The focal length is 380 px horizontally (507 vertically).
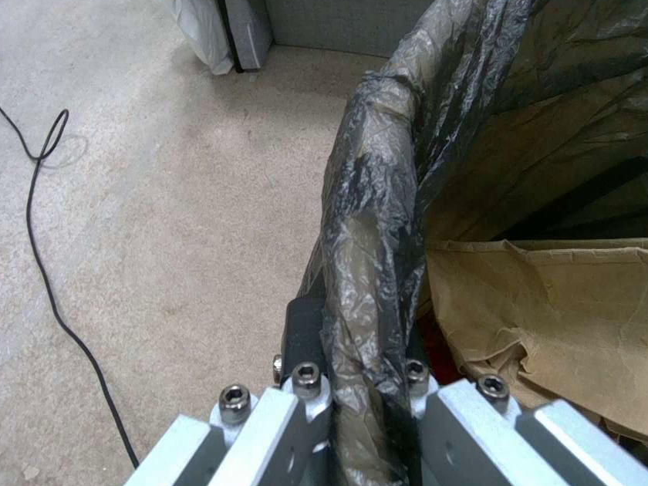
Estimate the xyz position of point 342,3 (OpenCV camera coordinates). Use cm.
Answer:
(3.6, -35.7, 75.9)

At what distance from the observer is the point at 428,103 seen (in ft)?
0.536

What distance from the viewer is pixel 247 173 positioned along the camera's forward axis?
0.680 metres

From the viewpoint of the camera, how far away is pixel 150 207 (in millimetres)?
661

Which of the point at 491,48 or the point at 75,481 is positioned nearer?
the point at 491,48

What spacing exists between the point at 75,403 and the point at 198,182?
32.8 cm

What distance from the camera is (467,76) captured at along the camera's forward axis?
0.171 metres

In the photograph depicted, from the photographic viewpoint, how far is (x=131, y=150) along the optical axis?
74.3 centimetres

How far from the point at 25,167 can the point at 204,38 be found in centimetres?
42.2

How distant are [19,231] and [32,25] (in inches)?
25.87

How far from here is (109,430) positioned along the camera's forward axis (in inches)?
18.83

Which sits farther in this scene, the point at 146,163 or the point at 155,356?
the point at 146,163

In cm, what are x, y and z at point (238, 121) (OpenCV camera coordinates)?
(-17.2, -18.2, 75.4)

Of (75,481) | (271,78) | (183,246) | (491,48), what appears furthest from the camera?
(271,78)

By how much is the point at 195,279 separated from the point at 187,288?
0.053 ft

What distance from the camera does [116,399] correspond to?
1.629ft

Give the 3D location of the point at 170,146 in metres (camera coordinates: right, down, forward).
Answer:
(-0.304, -0.142, 0.736)

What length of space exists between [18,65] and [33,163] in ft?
1.155

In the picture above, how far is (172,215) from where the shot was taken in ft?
2.120

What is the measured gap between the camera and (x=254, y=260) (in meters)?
0.585

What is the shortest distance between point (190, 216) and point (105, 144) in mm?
276

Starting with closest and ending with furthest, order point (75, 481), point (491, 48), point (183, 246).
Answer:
point (491, 48) → point (75, 481) → point (183, 246)
